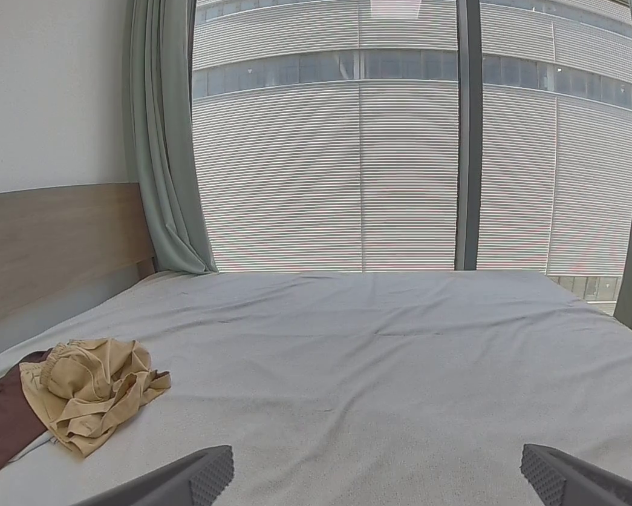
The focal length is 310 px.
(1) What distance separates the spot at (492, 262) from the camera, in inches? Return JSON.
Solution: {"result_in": 54}
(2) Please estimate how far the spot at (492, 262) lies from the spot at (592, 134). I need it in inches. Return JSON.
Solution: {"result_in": 34}
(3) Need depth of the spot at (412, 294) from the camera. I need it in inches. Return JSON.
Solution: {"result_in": 42}
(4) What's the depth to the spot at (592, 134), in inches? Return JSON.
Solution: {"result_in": 45}
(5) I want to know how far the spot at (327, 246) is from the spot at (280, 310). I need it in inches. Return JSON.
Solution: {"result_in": 26}
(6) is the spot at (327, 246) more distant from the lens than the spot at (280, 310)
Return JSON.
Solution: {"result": true}
